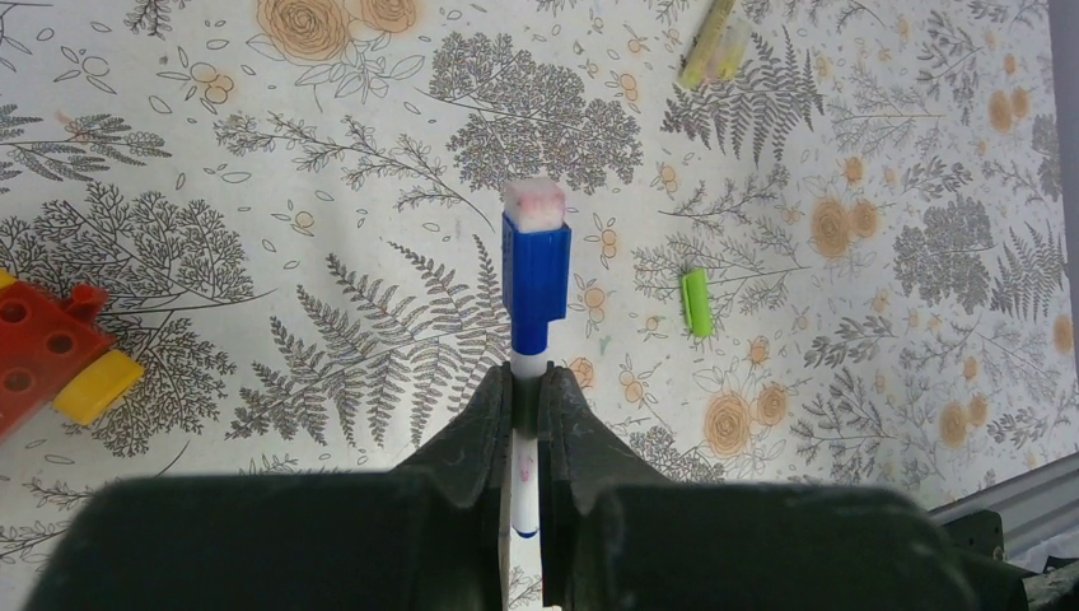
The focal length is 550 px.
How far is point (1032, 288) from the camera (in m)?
0.533
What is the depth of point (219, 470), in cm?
23.1
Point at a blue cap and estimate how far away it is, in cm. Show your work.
Pixel: (533, 251)
Opposite edges: (503, 284), (568, 284)
Size in the image = 568 - 503 = 65 px
Physical size ≈ 1.4 cm
Distance = focal length · physical size / size in the image = 550 · 1.4 / 65 = 11.8 cm
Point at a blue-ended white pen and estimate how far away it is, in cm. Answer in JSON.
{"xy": [533, 217], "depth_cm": 10.7}
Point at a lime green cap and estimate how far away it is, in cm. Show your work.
Pixel: (695, 280)
Opposite edges: (692, 272), (700, 336)
Size in the image = √((700 - 692)² + (336 - 272)²) = 64 px
Physical size ≈ 4.0 cm
Distance = focal length · physical size / size in the image = 550 · 4.0 / 64 = 34.4 cm
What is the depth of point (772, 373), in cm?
37.3
